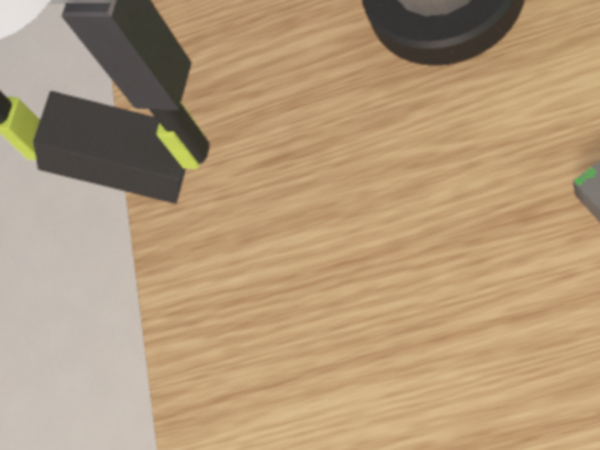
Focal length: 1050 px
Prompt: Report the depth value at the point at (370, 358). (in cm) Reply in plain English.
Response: I'd estimate 77.8 cm.

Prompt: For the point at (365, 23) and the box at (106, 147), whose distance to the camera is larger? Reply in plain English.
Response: The point at (365, 23) is further away.

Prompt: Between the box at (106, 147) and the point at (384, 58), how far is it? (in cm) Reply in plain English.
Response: It's about 45.2 cm.

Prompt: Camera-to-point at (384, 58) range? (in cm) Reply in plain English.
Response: Approximately 87.2 cm.

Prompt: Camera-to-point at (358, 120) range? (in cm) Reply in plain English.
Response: Estimated at 85.7 cm.

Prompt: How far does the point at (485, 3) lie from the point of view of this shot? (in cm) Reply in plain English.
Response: 82.1 cm, roughly.

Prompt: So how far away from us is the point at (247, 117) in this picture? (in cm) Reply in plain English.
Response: Roughly 89.2 cm.

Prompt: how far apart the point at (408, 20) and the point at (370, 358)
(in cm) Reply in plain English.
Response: Approximately 27.0 cm.

